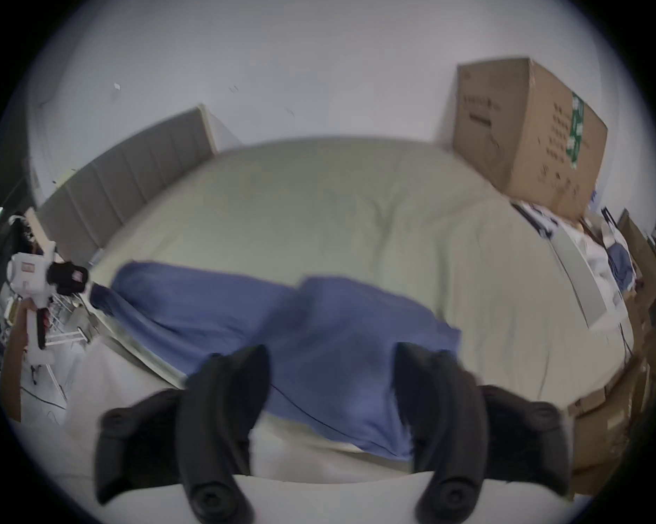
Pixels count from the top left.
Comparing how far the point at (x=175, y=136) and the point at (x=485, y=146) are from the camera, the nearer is the point at (x=485, y=146).
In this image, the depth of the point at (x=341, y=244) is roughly 34 cm.
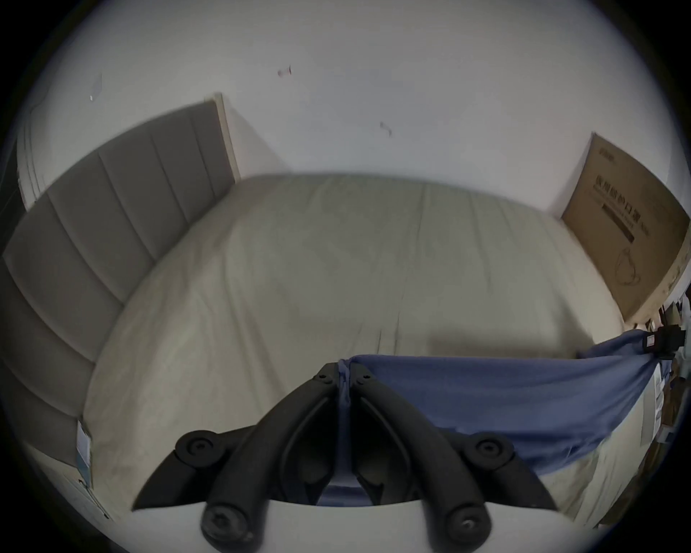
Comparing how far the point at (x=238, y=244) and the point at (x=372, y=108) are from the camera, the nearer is the point at (x=238, y=244).
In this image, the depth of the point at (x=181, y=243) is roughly 43 cm.
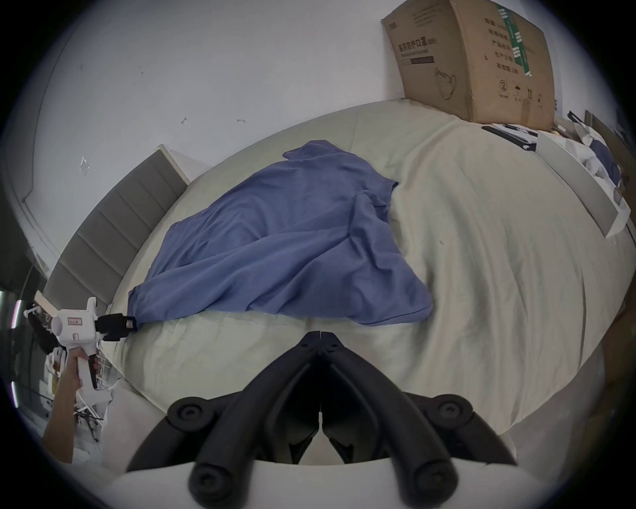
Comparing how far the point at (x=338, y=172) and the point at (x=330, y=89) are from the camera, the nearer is the point at (x=338, y=172).
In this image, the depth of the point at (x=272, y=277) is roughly 20 cm.
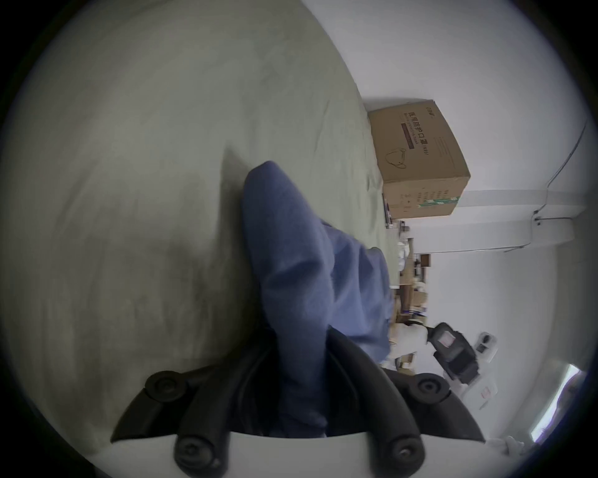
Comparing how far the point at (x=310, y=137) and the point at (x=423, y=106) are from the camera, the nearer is the point at (x=310, y=137).
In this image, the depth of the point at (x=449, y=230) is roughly 234 cm.
